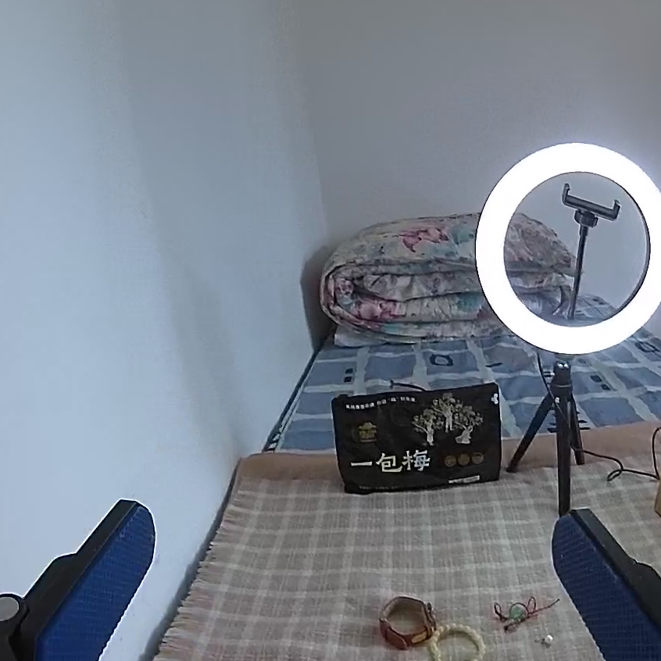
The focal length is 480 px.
Give a pixel on a red-brown watch, and its distance along the optical axis in millimeters. <408, 621>, 453 mm
Give a pixel on a folded quilt, and its distance along the optical axis in millimeters. <410, 276>, 1285 mm
Find the red-green charm and give the pixel. <518, 611>
Where in the image do you see the tripod, and how far from the camera (in millimeters)? <563, 425>, 587 mm
